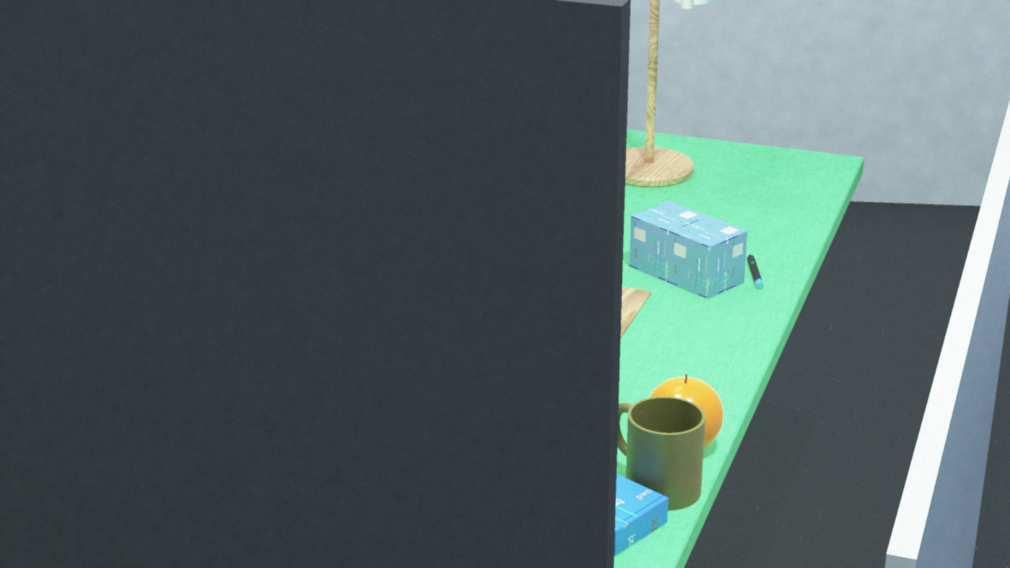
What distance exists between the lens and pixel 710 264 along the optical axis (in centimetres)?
199.4

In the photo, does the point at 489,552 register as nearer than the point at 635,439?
Yes

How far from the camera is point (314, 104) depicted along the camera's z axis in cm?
114.9

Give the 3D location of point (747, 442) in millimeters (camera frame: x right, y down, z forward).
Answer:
(443, 291, 3134)

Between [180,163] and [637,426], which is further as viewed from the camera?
[637,426]

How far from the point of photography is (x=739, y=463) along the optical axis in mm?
3070

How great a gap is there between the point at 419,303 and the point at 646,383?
2.236 feet

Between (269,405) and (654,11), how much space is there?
1170 mm

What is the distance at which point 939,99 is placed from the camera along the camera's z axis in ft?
13.263

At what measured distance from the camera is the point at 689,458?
1584mm

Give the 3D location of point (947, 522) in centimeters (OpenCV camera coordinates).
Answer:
(40.1, 21.7, 155.0)

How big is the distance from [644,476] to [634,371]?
27.1 centimetres

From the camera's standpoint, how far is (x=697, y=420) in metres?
1.616

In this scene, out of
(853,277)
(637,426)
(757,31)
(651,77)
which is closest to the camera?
(637,426)

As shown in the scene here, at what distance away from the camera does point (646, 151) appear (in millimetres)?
2367

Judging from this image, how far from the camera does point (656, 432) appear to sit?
1.570 metres

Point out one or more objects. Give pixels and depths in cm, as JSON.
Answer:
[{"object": "pen", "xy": [754, 272], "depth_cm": 206.0}, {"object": "mug", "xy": [666, 451], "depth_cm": 157.5}]

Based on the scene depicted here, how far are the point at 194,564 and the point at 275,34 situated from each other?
0.457 metres
